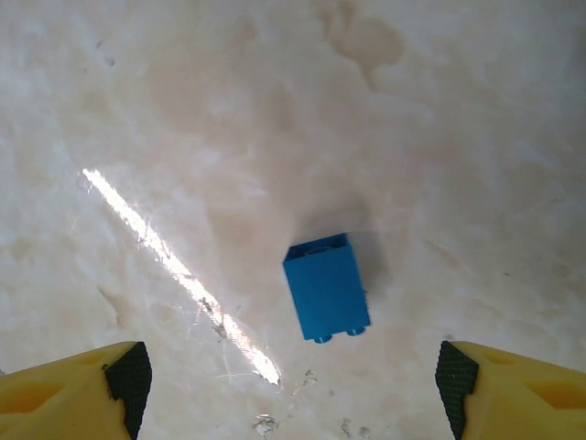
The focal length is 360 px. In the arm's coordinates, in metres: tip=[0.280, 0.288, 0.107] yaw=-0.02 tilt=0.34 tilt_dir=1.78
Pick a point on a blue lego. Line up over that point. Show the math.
Blue lego: pixel (320, 266)
Where the gripper would land: (306, 285)
Error right in the picture ≈ 0.007 m
Error up in the picture ≈ 0.009 m
Picture right, in the arm's axes = (cos(yaw), sin(yaw)) = (cos(-0.02), sin(-0.02)) = (1.000, -0.020)
Picture up, in the arm's axes = (-sin(yaw), cos(yaw)) = (0.020, 1.000)
Move = error right × picture right + error up × picture up = 0.007 × (1.000, -0.020) + 0.009 × (0.020, 1.000) = (0.007, 0.009) m
New position = tip + move = (0.280, 0.288) + (0.007, 0.009) = (0.287, 0.297) m
Length of the move = √(0.007² + 0.009²) = 0.011 m
Already lined up (within 0.02 m)? 0.011 < 0.02, so yes
